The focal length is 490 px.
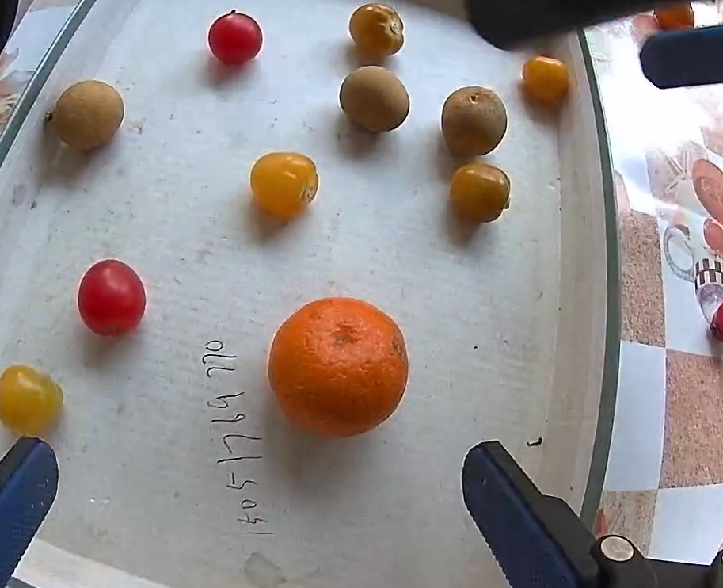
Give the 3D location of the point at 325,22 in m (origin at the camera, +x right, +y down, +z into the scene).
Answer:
(-0.011, -0.121, 0.195)

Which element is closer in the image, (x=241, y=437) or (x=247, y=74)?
(x=241, y=437)

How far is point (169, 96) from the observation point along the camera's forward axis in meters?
0.170

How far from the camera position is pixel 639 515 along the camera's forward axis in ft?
0.560

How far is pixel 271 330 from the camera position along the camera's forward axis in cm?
15.2

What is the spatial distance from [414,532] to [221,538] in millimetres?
62

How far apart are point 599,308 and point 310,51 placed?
0.151 metres

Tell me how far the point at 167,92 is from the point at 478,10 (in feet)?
0.441

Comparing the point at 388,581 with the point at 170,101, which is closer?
the point at 388,581

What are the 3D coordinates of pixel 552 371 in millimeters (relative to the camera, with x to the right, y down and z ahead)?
(73, 28, 173)

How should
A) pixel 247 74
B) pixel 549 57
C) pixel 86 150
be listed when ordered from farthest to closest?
pixel 549 57 > pixel 247 74 > pixel 86 150

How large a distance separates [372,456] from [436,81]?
15.3 cm

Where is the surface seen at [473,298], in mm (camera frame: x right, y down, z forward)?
(40, 1, 171)

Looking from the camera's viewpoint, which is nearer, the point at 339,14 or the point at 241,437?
the point at 241,437

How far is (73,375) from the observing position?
0.443 feet

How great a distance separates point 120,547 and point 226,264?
10.0 centimetres

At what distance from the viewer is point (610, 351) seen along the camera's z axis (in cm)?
14.5

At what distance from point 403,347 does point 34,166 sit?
14.2 centimetres

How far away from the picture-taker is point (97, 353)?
0.454 ft

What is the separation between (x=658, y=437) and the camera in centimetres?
18.2

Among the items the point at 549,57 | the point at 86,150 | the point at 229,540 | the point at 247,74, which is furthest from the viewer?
the point at 549,57

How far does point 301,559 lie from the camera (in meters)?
0.136

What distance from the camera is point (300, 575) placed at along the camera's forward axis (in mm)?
134
